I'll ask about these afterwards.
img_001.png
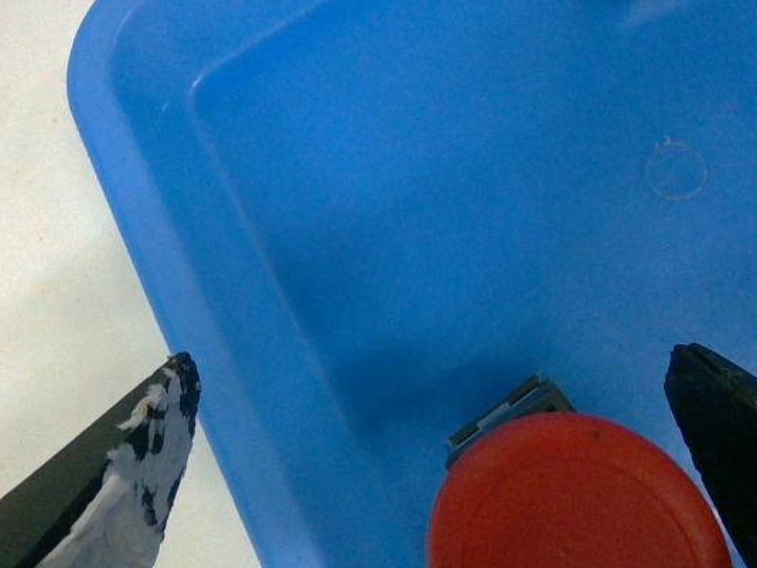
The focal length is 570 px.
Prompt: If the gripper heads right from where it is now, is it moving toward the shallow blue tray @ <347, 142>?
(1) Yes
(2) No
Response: 2

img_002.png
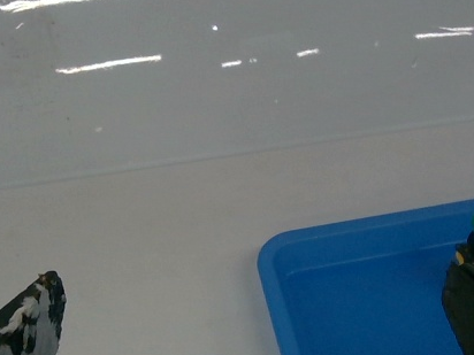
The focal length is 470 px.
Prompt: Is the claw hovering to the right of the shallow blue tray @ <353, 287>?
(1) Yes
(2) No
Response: 2

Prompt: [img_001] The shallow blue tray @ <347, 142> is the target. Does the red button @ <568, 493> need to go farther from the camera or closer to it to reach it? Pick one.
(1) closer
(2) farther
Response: 2

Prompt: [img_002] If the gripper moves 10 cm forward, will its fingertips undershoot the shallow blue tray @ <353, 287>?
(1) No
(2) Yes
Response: 2

